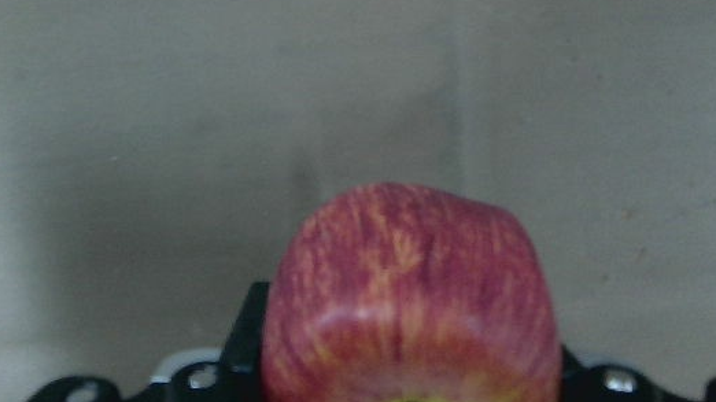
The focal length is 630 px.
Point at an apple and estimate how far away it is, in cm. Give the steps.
Pixel: (410, 329)
Opposite edges: (266, 311), (552, 311)
Size in pixels = 552 − 266 = 286 px
Real size ≈ 5.5 cm
Depth = focal length × real size / size in pixels = 630 × 5.5 / 286 = 12.1 cm
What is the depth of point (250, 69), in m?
0.173
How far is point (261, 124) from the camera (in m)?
0.174
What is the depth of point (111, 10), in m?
0.171
